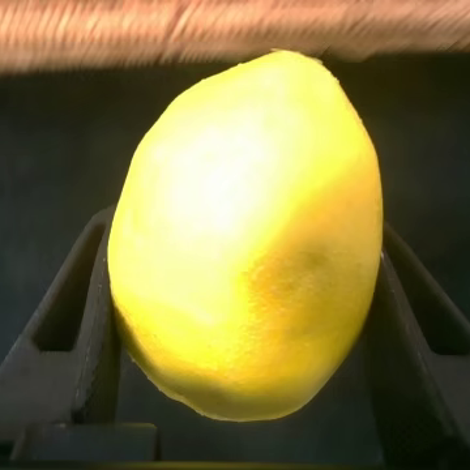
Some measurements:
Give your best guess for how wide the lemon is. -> 6.2cm.
